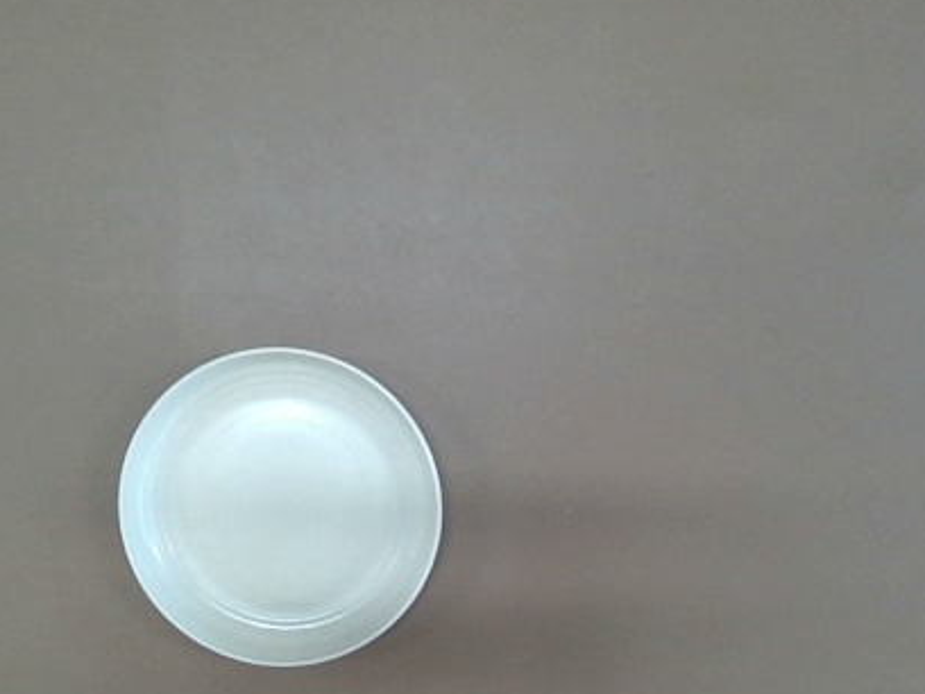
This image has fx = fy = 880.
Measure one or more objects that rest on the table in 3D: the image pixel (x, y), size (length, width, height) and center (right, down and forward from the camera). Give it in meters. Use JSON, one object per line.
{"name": "white plate", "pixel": [277, 506], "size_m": [0.194, 0.193, 0.017], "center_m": [-0.113, 0.100, 0.536]}

